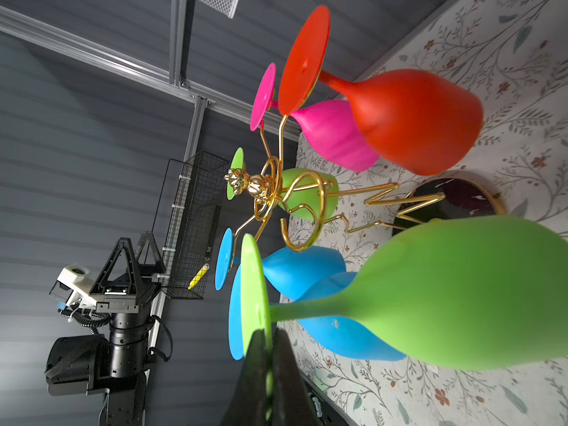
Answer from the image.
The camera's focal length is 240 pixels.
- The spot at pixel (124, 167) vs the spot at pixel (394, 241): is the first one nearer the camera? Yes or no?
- No.
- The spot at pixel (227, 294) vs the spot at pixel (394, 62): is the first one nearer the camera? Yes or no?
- No.
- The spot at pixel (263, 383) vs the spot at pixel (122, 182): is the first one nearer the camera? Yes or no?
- Yes.
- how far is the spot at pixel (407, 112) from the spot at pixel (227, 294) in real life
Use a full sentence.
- The real-world distance between the spot at pixel (227, 294) and the spot at pixel (407, 112) is approximately 73.3 centimeters.
